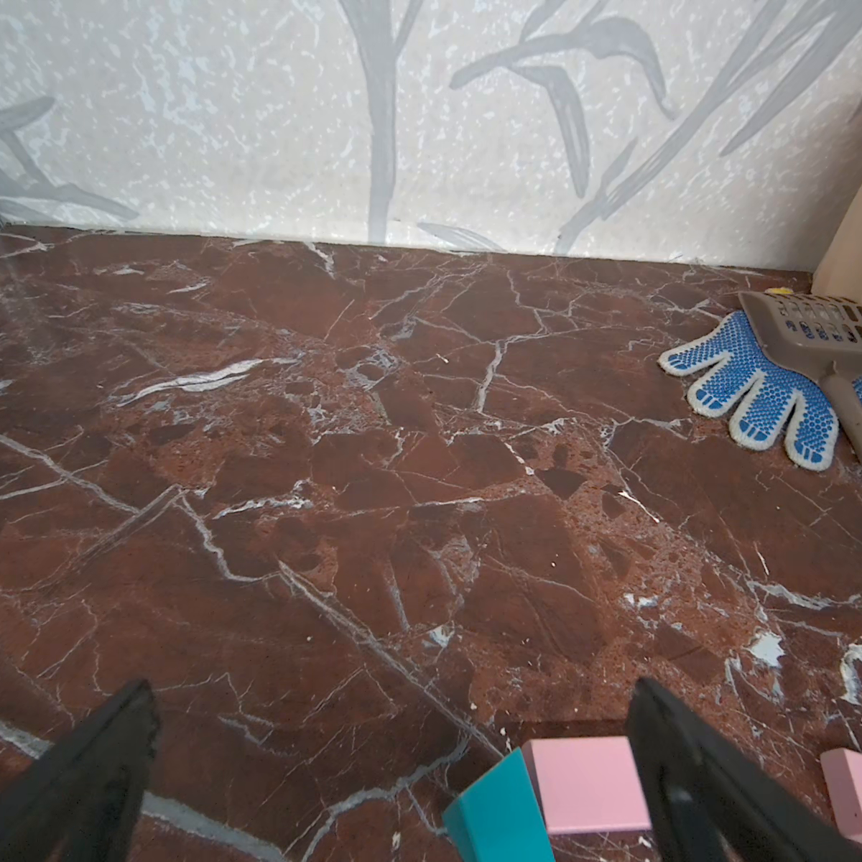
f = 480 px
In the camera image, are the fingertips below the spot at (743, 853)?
no
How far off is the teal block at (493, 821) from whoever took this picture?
17 cm
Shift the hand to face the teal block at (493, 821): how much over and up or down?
4 cm to the right / 11 cm down
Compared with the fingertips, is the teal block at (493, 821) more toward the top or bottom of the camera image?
bottom
